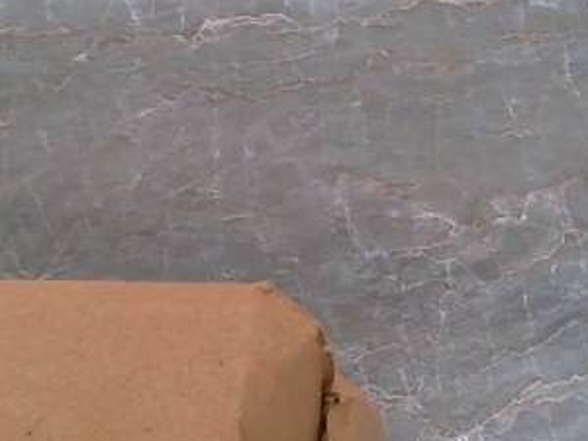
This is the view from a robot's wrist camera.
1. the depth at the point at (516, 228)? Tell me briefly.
Measured from the camera, the point at (516, 228) is 26.5 cm away.
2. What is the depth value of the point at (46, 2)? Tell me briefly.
The point at (46, 2) has a depth from the camera of 32.1 cm.
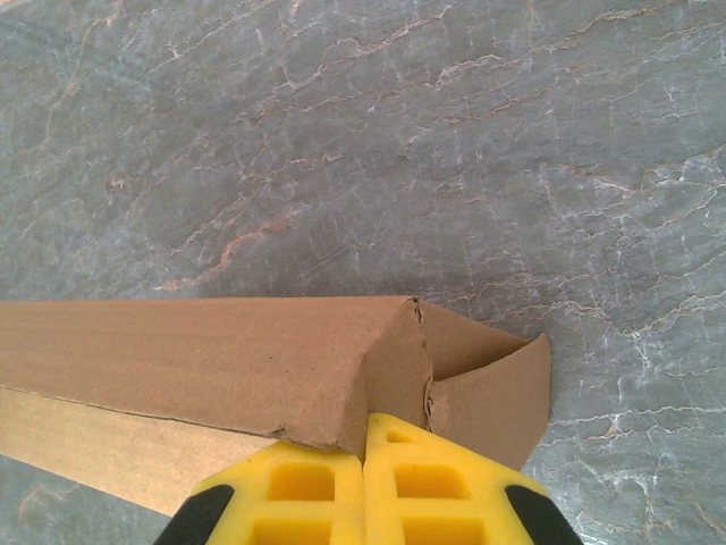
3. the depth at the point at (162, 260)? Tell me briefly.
Measured from the camera, the point at (162, 260) is 40.8 cm away.
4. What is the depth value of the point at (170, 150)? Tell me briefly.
The point at (170, 150) has a depth from the camera of 39.9 cm.
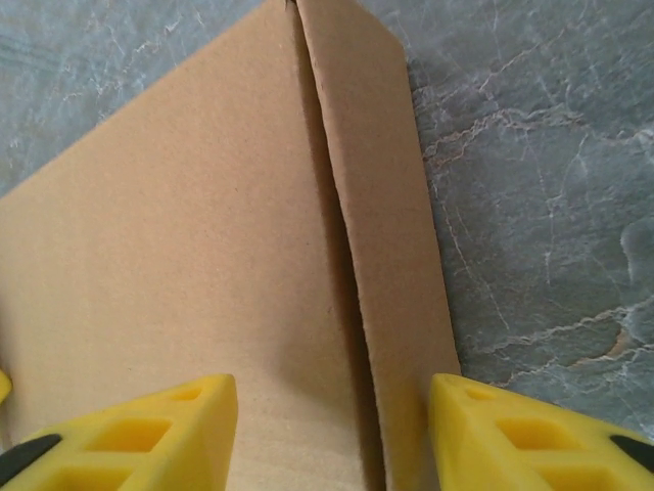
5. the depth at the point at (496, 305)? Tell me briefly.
Measured from the camera, the point at (496, 305) is 11.9 cm away.
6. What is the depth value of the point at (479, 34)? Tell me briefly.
The point at (479, 34) has a depth from the camera of 11.8 cm.
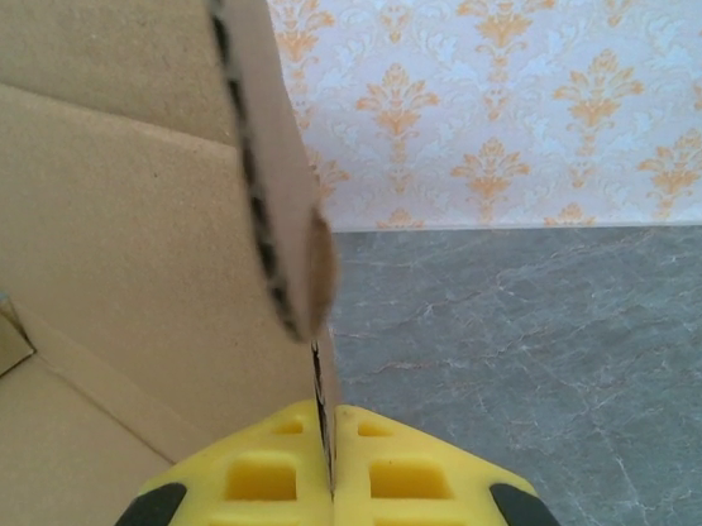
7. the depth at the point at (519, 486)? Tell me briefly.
Measured from the camera, the point at (519, 486) is 6.5 cm away.
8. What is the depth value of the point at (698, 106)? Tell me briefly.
The point at (698, 106) has a depth from the camera of 35.2 cm.
